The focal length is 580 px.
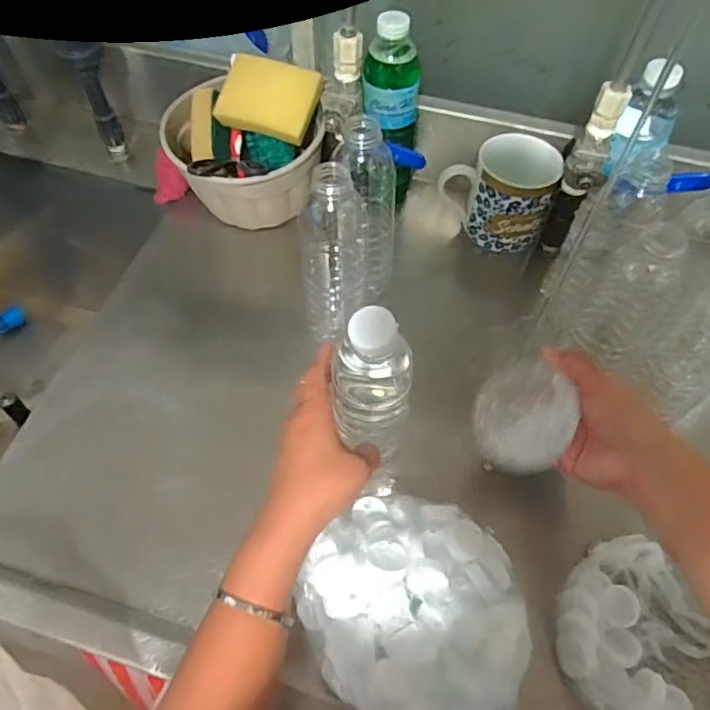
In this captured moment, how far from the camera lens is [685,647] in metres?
0.464

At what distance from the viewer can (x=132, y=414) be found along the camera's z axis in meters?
0.558

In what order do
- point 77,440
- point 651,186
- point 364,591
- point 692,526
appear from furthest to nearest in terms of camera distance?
1. point 77,440
2. point 651,186
3. point 364,591
4. point 692,526

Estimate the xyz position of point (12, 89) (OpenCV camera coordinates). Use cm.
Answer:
(-47.4, -36.7, 80.6)

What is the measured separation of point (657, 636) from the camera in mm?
448

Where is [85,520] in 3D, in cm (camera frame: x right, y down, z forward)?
(-23.7, 14.5, 51.3)

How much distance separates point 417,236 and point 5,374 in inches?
35.02

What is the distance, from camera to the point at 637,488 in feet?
1.321

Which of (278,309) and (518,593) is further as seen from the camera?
(278,309)

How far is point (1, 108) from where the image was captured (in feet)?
2.520

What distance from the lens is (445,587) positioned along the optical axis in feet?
1.417

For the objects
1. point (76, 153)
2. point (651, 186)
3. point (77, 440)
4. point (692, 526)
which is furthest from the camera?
point (76, 153)

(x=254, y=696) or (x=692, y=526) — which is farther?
(x=692, y=526)

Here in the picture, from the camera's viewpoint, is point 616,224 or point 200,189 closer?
point 616,224

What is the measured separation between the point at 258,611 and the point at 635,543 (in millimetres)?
330

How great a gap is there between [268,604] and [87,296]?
90.6 centimetres

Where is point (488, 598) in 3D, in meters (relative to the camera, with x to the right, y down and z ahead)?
(0.099, 0.180, 0.431)

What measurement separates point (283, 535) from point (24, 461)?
286 millimetres

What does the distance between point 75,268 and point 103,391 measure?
60.8 cm

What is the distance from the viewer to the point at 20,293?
3.513ft

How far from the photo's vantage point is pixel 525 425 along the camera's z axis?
0.341 meters

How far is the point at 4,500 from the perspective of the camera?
1.634 ft

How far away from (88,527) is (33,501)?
0.050 meters
